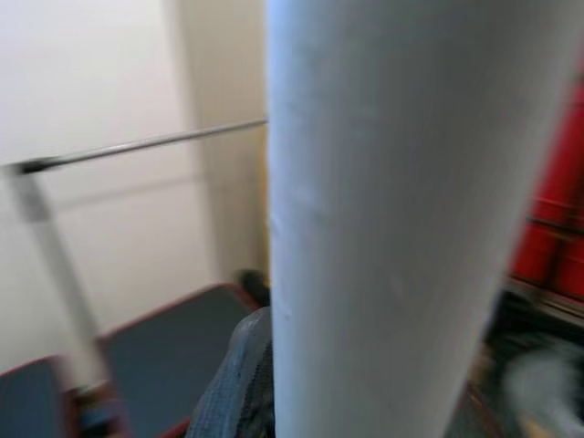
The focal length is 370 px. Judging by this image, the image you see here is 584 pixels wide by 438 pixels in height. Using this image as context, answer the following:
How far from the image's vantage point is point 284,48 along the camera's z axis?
0.154 ft

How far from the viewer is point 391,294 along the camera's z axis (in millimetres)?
51

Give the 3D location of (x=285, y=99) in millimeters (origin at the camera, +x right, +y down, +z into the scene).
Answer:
(-1, -15, 49)

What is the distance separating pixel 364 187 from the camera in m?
0.047

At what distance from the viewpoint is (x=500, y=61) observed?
43mm

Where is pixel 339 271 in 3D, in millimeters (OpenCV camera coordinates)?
(7, 8, 51)

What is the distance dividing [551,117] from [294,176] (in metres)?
0.035

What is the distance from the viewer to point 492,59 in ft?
0.139

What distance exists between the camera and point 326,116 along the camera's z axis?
46mm

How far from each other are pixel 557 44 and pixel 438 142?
1.8 centimetres

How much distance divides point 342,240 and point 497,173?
0.022 meters

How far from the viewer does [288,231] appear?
5.4cm

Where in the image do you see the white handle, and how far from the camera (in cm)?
(383, 209), 4.7 cm

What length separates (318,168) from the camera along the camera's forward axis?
49mm
